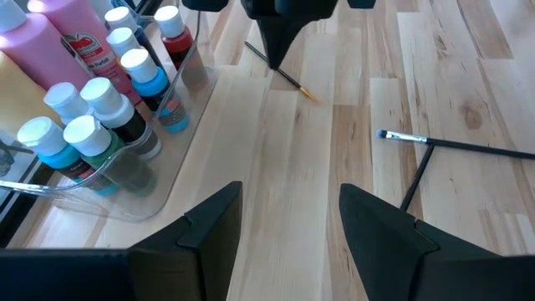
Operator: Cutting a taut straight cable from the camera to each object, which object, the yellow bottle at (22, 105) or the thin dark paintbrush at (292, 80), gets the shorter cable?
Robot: the yellow bottle
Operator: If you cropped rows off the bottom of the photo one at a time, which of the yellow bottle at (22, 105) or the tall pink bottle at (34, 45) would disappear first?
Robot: the yellow bottle
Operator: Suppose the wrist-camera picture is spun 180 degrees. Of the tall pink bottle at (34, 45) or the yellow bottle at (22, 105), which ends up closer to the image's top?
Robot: the yellow bottle
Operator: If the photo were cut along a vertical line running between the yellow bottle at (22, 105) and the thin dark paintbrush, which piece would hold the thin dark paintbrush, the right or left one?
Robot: right
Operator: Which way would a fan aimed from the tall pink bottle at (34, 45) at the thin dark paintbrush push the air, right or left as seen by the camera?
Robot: right
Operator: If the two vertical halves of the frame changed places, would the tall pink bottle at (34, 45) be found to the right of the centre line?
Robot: yes
